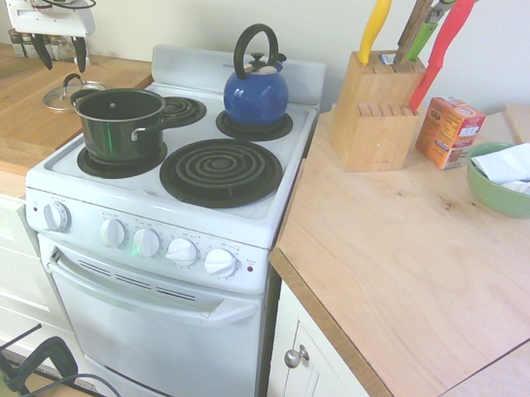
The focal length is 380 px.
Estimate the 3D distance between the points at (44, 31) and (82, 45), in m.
0.086
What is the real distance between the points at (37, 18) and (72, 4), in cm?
11.0
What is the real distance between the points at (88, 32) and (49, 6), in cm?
9.5
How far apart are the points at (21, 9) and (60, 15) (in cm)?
9.7
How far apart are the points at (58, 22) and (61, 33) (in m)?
0.025
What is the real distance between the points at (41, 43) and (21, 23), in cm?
5.6
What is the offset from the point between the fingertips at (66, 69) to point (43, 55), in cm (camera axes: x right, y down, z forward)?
-4.8, -2.8, -2.1
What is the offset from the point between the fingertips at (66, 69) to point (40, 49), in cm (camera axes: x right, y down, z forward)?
-5.1, -4.1, -3.2
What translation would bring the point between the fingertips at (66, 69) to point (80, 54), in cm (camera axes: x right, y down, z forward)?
5.1, -2.3, -4.7
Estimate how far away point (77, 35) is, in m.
0.866
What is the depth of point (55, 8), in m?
0.823
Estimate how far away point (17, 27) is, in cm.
89.0
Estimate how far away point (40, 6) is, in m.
0.826
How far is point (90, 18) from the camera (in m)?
0.854
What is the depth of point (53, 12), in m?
0.844
